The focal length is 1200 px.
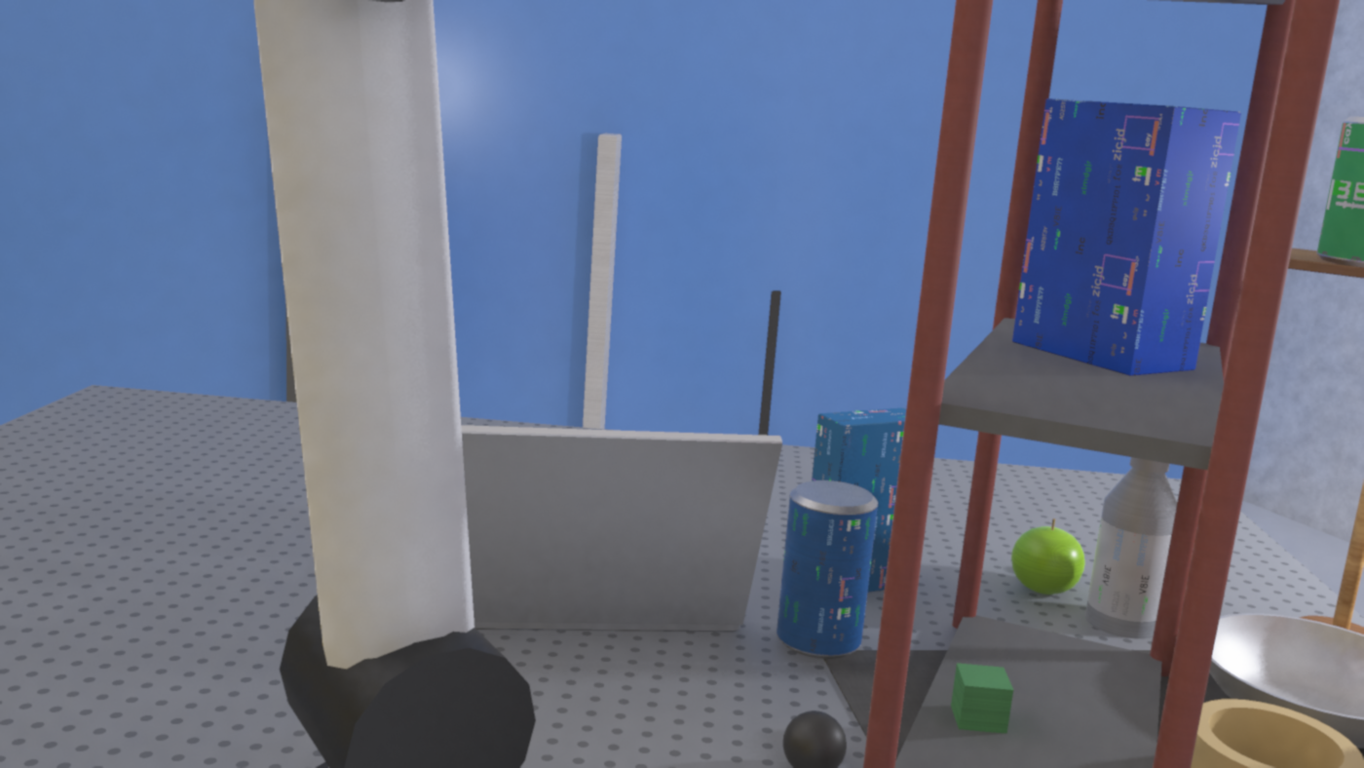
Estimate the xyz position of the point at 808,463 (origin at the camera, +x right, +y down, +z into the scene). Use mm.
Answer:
(146, 92, 1390)

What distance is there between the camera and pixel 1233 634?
92.6 cm

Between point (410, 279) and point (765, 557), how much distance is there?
0.636 metres

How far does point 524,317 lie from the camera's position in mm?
2993

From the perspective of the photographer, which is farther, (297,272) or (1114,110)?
(1114,110)

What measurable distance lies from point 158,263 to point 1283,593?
2.295m

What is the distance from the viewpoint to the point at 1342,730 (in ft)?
2.591

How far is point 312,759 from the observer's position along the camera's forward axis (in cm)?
73.0

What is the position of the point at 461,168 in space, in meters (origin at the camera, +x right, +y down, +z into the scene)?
(-0.521, -0.509, 2.831)

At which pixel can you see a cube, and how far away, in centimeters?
(981, 698), 78.8 centimeters

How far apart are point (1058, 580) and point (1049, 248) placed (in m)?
0.371

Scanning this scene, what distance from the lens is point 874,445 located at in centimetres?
100.0

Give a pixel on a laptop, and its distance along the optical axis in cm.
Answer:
(614,527), 86.2 cm

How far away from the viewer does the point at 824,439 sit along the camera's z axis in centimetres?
100.6

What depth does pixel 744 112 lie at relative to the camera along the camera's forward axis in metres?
3.118

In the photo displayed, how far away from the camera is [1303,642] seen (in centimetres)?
92.7

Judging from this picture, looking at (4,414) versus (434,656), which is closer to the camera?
(434,656)

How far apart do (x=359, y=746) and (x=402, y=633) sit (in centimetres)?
5.4

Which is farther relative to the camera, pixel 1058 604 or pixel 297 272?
pixel 1058 604
